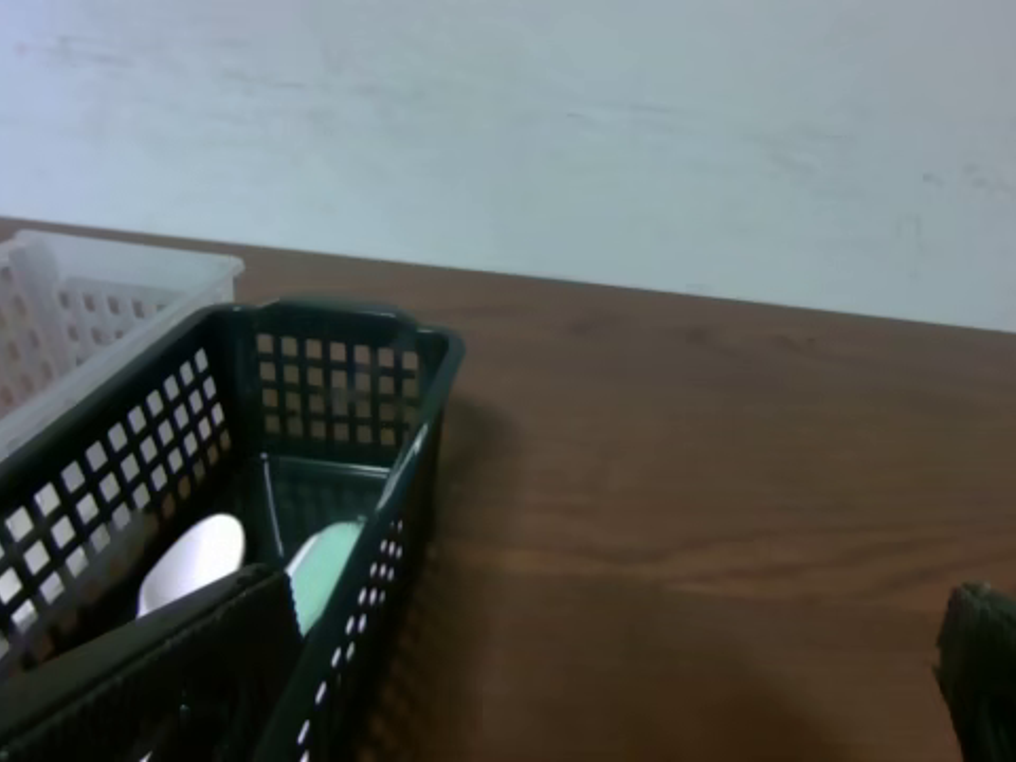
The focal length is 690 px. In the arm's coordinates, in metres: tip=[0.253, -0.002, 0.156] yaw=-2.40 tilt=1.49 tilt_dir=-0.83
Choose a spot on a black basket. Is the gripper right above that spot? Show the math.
Black basket: at (267, 420)
Where the gripper would land: below the picture
Gap right in the picture: about -0.173 m
Gap up in the picture: about 0.233 m
Picture right, in the arm's axes = (cos(yaw), sin(yaw)) = (cos(-2.40), sin(-2.40)) = (-0.737, -0.675)
Picture up, in the arm's axes = (-sin(yaw), cos(yaw)) = (0.675, -0.737)
Move = gap right * picture right + gap up * picture up = -0.173 * (-0.737, -0.675) + 0.233 * (0.675, -0.737) = (0.285, -0.055) m
New position = tip + move = (0.253, -0.002) + (0.285, -0.055) = (0.538, -0.057) m
Length of the move = sqrt(0.285^2 + (-0.055)^2) = 0.290 m
Lined up (within 0.02 m)? 0.290 >= 0.02, so no
